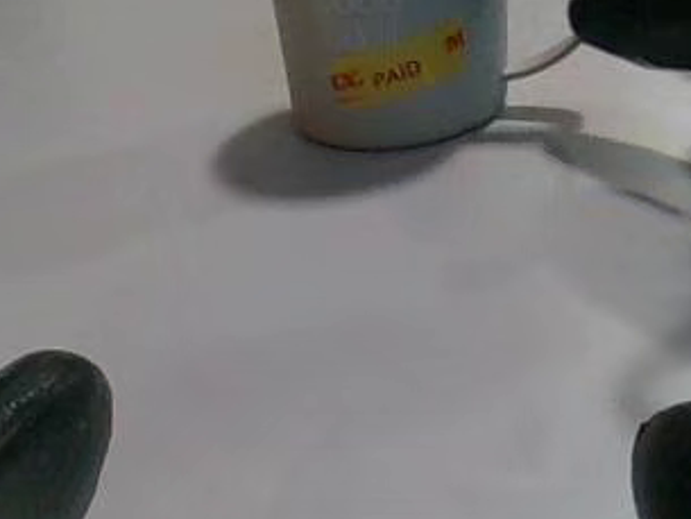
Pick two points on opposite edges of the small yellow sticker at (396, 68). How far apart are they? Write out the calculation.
True size ≈ 4.4 cm
Endpoints: (333, 90), (466, 46)
Size in pixels = √((466 - 333)² + (90 - 46)²) = 140 px
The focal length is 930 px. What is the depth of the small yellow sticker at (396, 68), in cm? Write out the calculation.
Distance from the camera = focal length · true size / size in pixels = 930 · 4.4 / 140 = 29.2 cm
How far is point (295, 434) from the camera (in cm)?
19.9
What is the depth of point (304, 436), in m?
0.198
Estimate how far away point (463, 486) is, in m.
0.179
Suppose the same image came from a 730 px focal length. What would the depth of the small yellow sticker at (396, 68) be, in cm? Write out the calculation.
Distance from the camera = focal length · true size / size in pixels = 730 · 4.4 / 140 = 22.9 cm
